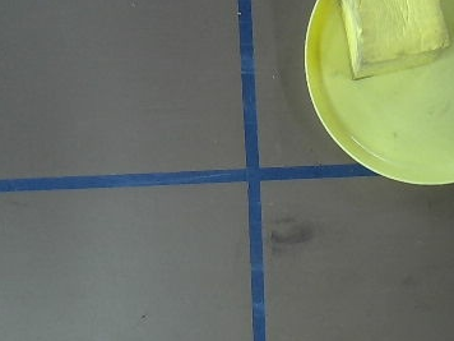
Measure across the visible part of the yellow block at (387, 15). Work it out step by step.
Actual span ≈ 6.8 cm
Opposite edges: (343, 24), (442, 5)
Span in the image = √((442 − 343)² + (24 − 5)²) = 101 px
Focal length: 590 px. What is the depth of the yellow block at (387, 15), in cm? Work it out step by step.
Distance = focal length × actual span ÷ span in the image = 590 × 6.8 ÷ 101 = 39.7 cm
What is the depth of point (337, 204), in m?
0.454
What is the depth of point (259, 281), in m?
0.464
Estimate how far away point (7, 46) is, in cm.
44.7
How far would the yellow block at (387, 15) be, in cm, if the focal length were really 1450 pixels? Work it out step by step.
Distance = focal length × actual span ÷ span in the image = 1450 × 6.8 ÷ 101 = 97.6 cm
